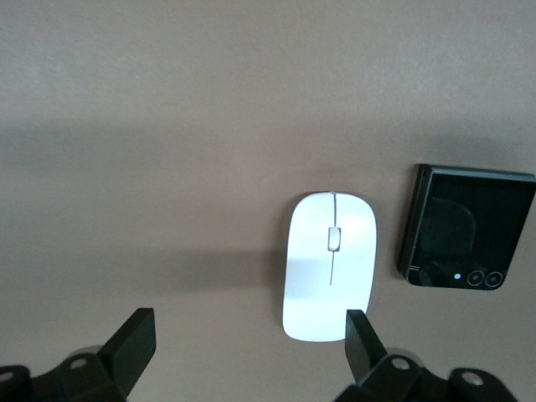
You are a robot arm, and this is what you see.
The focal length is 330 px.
Question: How wide is the white mouse at (329,266) where the fingers would close on it? Round it. Tell me briefly.
Answer: Best guess: 6 cm.

Question: How far is the white mouse at (329,266) from me, looking through this camera? Round it. Answer in a sentence.
Answer: It's roughly 21 cm from the lens.

Question: Looking at this photo, what's the depth of the black square phone at (466,225)? Round it. Answer in a sentence.
Answer: I'd estimate 21 cm.

